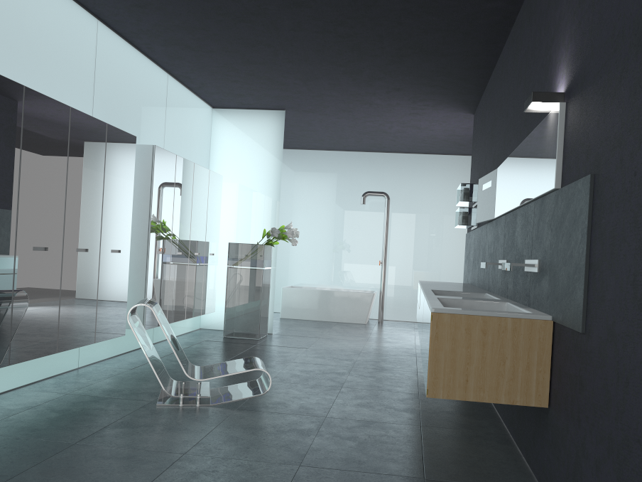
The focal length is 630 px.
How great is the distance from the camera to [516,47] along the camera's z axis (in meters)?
6.05

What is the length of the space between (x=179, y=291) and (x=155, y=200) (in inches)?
59.0

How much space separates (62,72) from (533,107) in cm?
455

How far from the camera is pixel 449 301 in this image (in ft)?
16.6

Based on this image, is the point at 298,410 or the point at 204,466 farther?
the point at 298,410

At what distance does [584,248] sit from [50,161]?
14.2ft

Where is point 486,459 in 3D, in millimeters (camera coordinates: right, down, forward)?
(1171, 1542, 4389)

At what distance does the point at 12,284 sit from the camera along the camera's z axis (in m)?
4.98

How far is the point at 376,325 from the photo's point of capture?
505 inches

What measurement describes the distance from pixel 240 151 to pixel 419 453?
7.31 metres

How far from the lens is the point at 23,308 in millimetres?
5136

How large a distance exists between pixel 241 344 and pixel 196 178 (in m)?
2.50

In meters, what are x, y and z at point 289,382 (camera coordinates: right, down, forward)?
(-0.34, 1.51, 6.71)

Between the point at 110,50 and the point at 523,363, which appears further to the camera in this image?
the point at 110,50

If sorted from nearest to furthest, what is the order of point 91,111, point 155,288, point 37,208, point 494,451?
point 494,451
point 37,208
point 91,111
point 155,288

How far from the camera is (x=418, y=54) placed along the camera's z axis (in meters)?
7.42

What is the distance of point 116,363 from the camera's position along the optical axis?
7216 mm

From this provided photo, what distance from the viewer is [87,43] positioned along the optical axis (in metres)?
6.72

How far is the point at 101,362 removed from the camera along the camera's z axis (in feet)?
23.7

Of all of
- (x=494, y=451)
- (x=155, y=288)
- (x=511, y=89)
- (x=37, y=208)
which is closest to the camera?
(x=494, y=451)

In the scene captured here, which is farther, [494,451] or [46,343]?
[46,343]

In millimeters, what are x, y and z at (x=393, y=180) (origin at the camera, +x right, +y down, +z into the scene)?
(1641, -1349, 14201)

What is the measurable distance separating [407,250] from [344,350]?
530 cm
